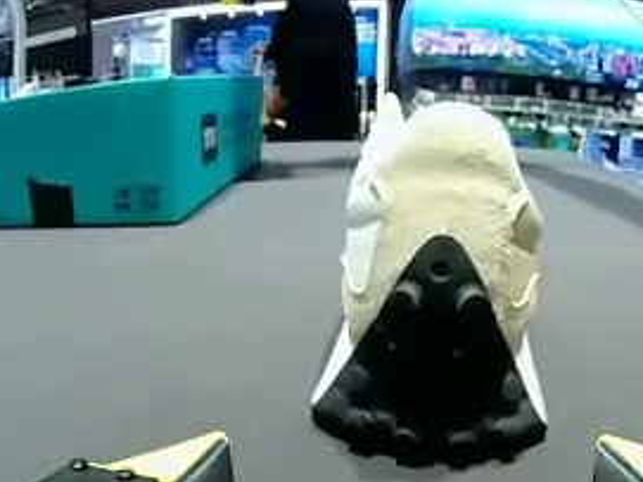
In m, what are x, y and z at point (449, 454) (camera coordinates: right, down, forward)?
(0.043, 0.075, 0.161)

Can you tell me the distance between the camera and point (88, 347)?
0.256m

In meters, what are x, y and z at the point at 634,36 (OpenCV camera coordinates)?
(1.661, -1.180, 2.224)

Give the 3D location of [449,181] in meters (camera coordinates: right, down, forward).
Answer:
(0.038, -0.018, 0.146)

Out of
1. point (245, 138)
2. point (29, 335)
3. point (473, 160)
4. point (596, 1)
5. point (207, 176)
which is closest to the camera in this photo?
point (473, 160)

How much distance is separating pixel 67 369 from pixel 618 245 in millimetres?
427

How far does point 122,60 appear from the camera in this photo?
17.422ft

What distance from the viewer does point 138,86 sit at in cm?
43.7

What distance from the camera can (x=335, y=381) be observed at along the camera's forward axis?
18.4 cm

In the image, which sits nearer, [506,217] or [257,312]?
[506,217]

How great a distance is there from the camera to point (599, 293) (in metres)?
0.296

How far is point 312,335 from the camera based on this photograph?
0.264 meters

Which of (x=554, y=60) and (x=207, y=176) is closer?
(x=207, y=176)

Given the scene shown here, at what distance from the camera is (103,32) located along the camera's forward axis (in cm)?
520.2

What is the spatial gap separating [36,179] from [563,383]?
0.515 m

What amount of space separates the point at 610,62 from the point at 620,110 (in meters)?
0.280

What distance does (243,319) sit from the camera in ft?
0.942

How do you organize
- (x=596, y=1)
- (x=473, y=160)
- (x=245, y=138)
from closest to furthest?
(x=473, y=160)
(x=245, y=138)
(x=596, y=1)

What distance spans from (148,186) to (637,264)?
1.451 ft

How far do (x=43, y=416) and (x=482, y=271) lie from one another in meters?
0.198

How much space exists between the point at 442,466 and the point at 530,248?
0.085 meters

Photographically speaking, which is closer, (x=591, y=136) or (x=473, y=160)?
(x=473, y=160)

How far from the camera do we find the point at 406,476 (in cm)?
16.1
